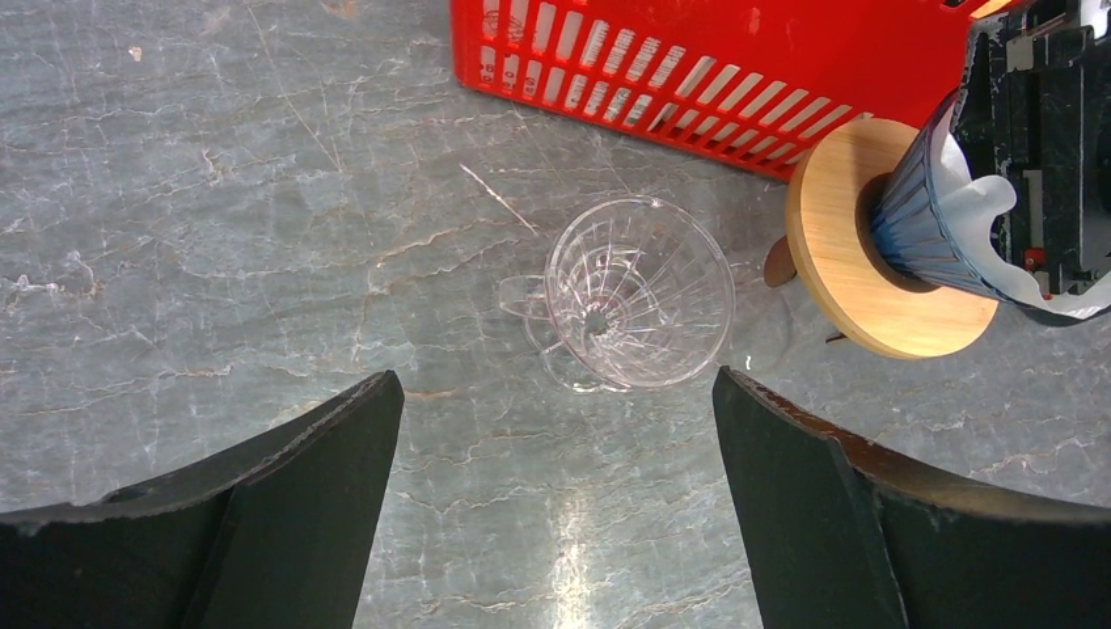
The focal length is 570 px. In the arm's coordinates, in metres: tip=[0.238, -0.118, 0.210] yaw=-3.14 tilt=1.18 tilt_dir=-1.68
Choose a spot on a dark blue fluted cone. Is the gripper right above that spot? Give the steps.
Dark blue fluted cone: at (916, 245)
Where the gripper would land: (471, 440)
Gap right in the image ≈ 0.157 m
Gap up in the image ≈ 0.068 m
Image right, in the arm's axes = (cos(yaw), sin(yaw)) = (cos(-3.14), sin(-3.14)) = (-1.000, -0.002)
Image up, in the arm's axes = (-sin(yaw), cos(yaw)) = (0.002, -1.000)
Move = gap right × image right + gap up × image up = 0.157 × (-1.000, -0.002) + 0.068 × (0.002, -1.000) = (-0.157, -0.068) m
Goal = tip + move = (0.238, -0.118) + (-0.157, -0.068) = (0.081, -0.186) m
Length of the move = √((-0.157)² + (-0.068)²) = 0.171 m
Lined up (within 0.02 m)? 0.171 ≥ 0.02, so no
